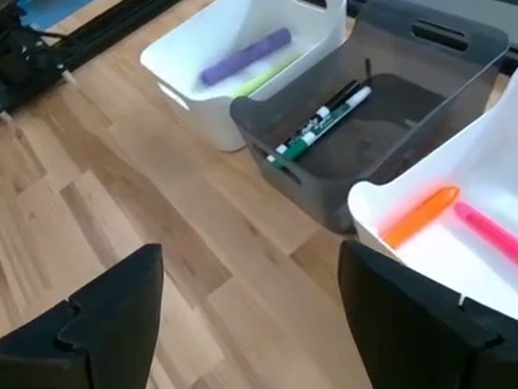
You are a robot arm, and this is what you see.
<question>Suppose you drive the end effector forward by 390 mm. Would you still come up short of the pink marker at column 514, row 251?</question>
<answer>no</answer>
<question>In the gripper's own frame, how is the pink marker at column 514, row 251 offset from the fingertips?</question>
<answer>197 mm right / 92 mm down / 167 mm forward</answer>
